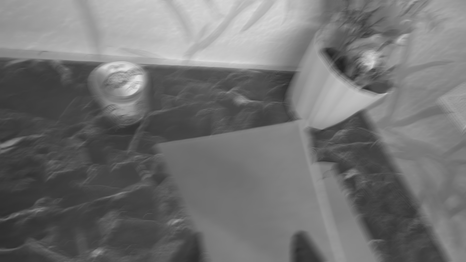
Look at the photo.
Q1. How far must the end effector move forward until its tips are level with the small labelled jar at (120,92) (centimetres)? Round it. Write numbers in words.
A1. twenty-eight centimetres

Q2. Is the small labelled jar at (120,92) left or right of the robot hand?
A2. left

